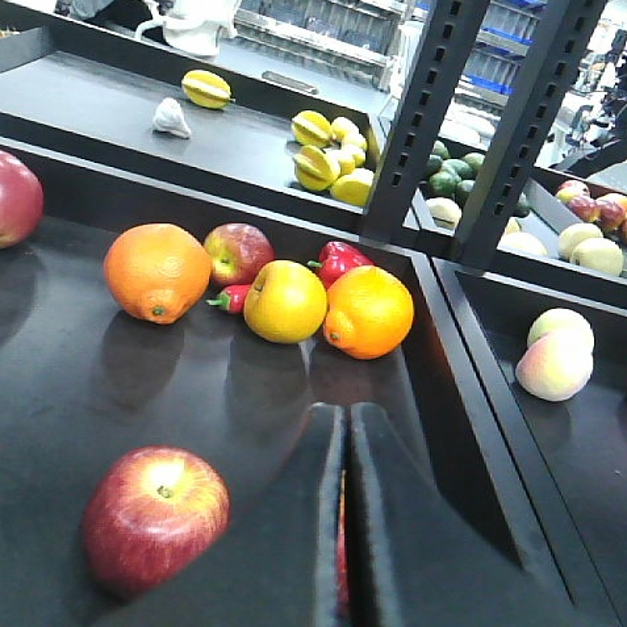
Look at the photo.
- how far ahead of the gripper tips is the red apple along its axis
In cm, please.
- about 17.5 cm
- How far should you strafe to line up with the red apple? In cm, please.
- left by 9.9 cm
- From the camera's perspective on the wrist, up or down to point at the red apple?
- down
